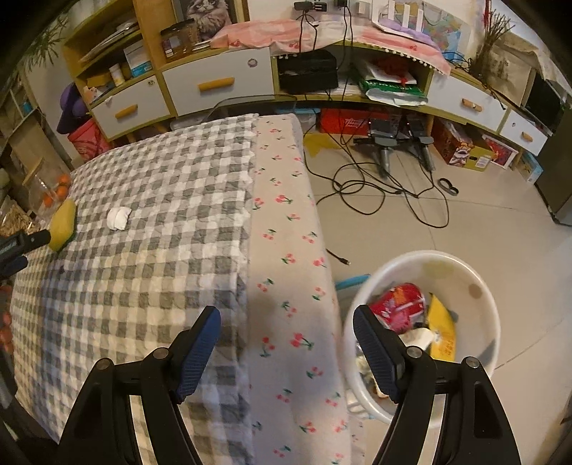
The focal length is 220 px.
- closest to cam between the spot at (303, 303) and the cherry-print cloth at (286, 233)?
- the spot at (303, 303)
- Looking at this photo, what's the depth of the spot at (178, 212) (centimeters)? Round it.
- 23 centimeters
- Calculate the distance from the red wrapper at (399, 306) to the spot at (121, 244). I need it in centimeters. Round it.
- 35 centimeters
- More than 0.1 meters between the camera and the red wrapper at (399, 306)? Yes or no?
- yes
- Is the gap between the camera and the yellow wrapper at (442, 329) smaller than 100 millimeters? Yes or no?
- no
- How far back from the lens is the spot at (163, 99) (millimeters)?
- 543 millimeters
